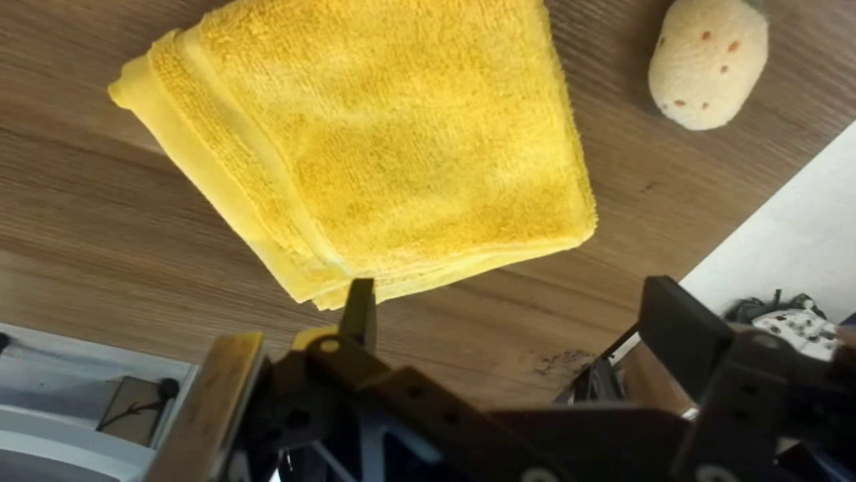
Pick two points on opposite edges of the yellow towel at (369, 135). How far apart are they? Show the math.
True size ≈ 16.4 cm
Opposite edges: (190, 180), (567, 87)
Size in pixels = √((567 - 190)² + (180 - 87)²) = 388 px
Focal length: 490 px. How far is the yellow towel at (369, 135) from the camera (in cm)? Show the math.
Depth = focal length × true size / size in pixels = 490 × 16.4 / 388 = 20.7 cm
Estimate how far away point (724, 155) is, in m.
0.237
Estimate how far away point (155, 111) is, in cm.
19.7
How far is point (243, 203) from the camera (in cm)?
22.4
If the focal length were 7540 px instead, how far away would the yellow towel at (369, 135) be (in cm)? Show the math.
Depth = focal length × true size / size in pixels = 7540 × 16.4 / 388 = 318.7 cm
